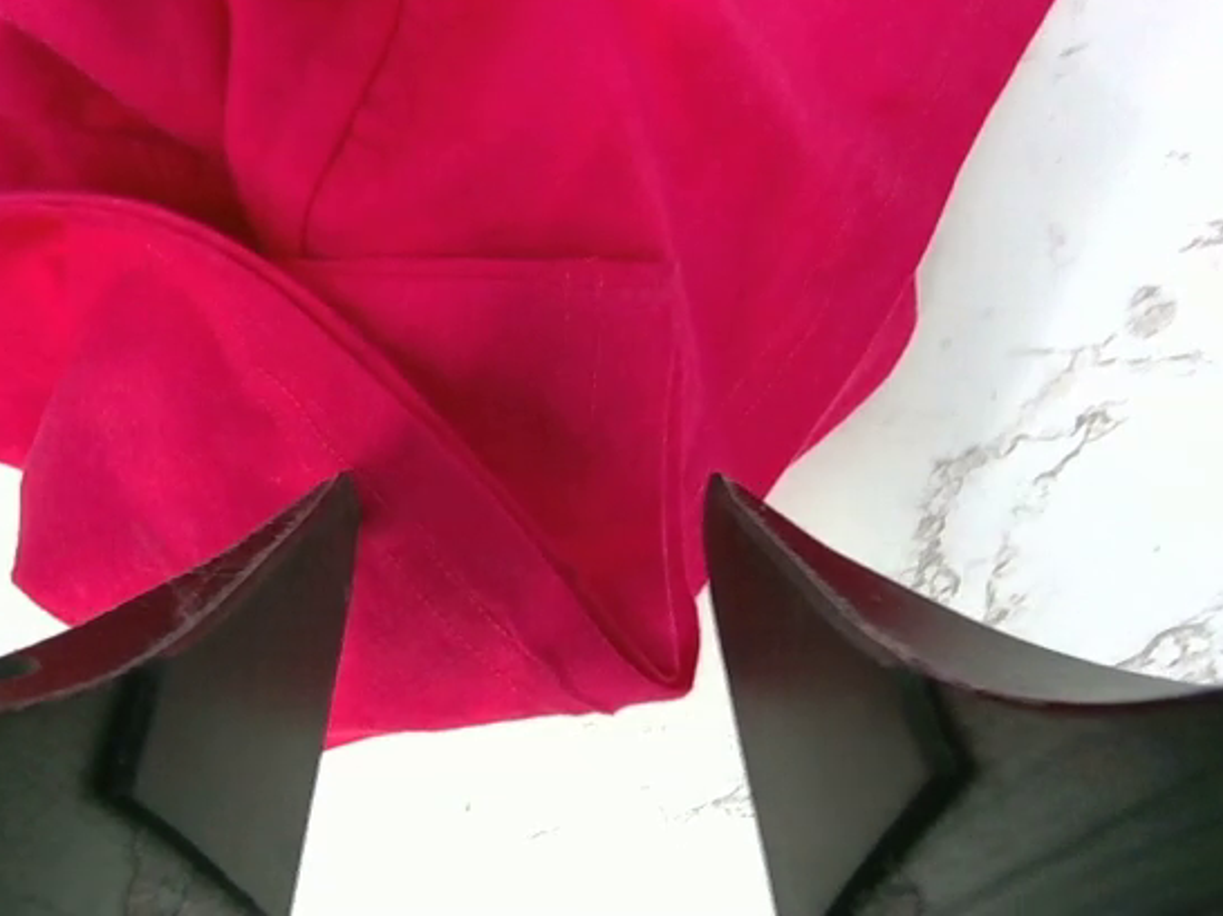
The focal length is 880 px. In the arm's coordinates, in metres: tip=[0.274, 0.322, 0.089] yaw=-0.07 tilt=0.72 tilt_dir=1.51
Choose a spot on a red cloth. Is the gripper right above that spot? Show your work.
Red cloth: at (500, 182)
Spot straight below the gripper: (528, 478)
Gap right in the picture ≈ -0.005 m
Gap up in the picture ≈ 0.055 m
Picture right, in the arm's axes = (cos(yaw), sin(yaw)) = (cos(-0.07), sin(-0.07)) = (0.998, -0.070)
Picture up, in the arm's axes = (-sin(yaw), cos(yaw)) = (0.070, 0.998)
Move = gap right · picture right + gap up · picture up = -0.005 · (0.998, -0.070) + 0.055 · (0.070, 0.998) = (-0.001, 0.055) m
New position = tip + move = (0.274, 0.322) + (-0.001, 0.055) = (0.273, 0.377) m
Length of the move = √((-0.001)² + 0.055²) = 0.055 m
Lined up (within 0.02 m)? 0.055 ≥ 0.02, so no
